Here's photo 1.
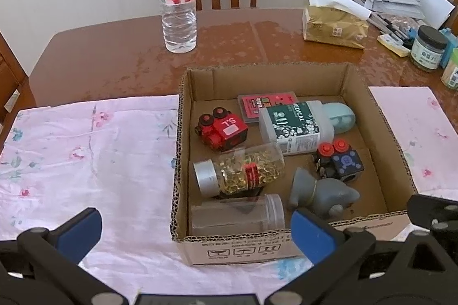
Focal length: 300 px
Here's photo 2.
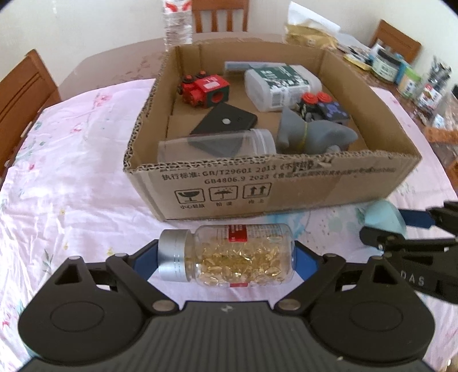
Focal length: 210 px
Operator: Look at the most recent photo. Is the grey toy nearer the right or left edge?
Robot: right
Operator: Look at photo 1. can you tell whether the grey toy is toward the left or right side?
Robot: right
